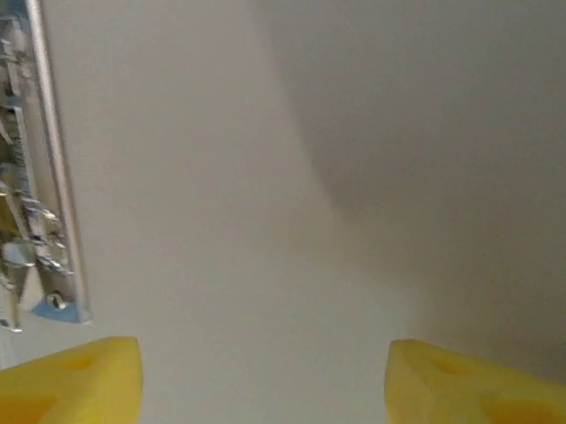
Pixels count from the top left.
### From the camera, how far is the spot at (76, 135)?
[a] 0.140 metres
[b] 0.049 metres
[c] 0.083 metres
a

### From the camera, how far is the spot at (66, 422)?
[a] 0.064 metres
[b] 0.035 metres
a

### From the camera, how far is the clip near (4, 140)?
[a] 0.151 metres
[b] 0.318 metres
a

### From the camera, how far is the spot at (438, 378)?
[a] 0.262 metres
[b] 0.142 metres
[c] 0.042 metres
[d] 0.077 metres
d

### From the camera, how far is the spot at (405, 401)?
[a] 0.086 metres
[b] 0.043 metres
a

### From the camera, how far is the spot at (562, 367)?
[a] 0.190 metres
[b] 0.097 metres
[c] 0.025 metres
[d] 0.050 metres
b

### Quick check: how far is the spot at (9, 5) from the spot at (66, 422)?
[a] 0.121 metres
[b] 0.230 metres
a

